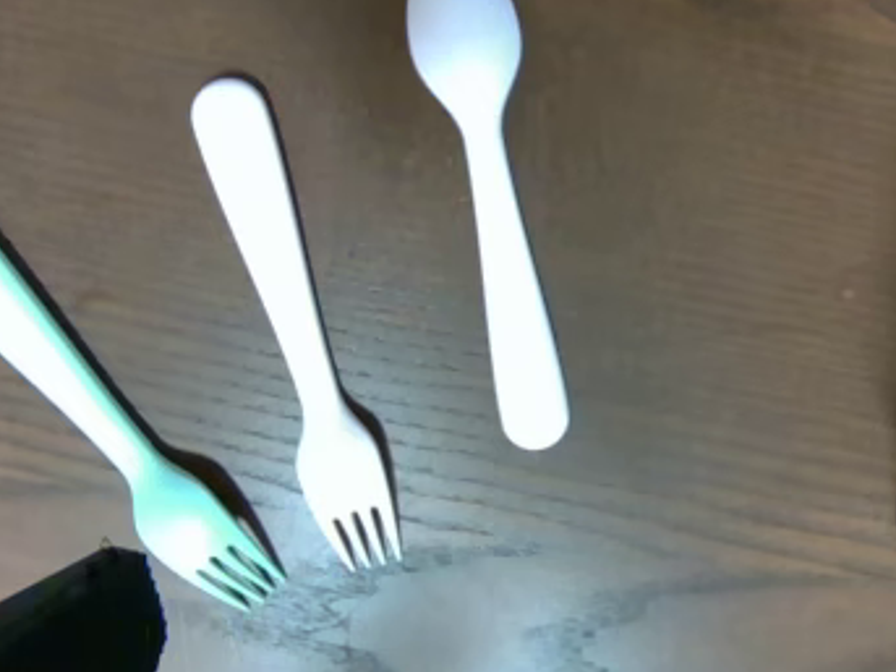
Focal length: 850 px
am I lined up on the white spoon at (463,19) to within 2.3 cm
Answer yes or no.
no
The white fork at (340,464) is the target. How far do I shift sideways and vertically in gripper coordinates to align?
left: 6.4 cm, down: 9.5 cm
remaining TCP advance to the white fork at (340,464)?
14.9 cm
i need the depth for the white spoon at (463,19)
25.6 cm
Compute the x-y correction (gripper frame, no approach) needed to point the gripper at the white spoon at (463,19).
left: 2.4 cm, up: 3.5 cm
